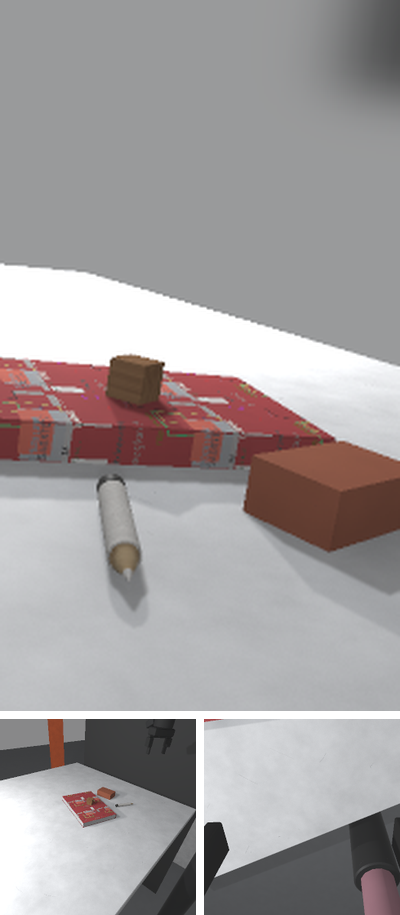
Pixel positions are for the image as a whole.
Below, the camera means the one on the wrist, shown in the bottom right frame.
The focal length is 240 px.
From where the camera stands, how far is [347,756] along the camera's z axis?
356 millimetres

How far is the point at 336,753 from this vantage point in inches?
13.99

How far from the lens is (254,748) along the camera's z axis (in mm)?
368

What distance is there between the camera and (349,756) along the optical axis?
1.169 feet

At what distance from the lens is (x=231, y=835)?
1.530 feet
